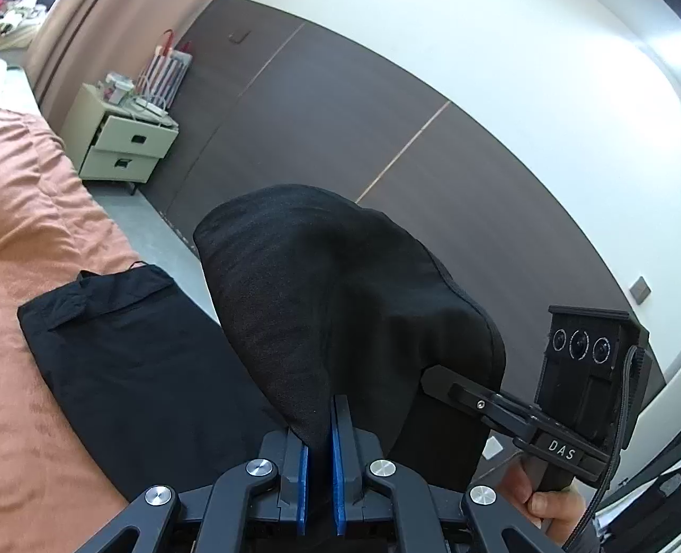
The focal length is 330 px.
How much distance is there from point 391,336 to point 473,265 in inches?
40.87

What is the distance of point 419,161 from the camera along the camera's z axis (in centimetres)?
108.6

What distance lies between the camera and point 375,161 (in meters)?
1.125

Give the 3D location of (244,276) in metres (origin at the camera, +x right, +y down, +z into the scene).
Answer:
(-0.034, 0.000, 0.112)

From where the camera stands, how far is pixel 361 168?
3.746 feet

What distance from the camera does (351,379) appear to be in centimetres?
13.7

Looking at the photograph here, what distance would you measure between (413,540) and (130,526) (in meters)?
0.060

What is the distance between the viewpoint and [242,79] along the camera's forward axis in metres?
1.212

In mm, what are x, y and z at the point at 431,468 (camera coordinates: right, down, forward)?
(53, 104, 152)

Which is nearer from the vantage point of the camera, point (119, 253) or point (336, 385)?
point (336, 385)

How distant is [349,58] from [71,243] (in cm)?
118.9

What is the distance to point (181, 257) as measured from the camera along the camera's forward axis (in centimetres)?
128.3

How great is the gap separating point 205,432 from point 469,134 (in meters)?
1.174

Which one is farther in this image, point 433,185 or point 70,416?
point 433,185

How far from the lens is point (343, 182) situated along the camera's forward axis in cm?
116.5

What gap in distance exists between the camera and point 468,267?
3.565ft

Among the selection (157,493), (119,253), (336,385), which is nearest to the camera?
(157,493)
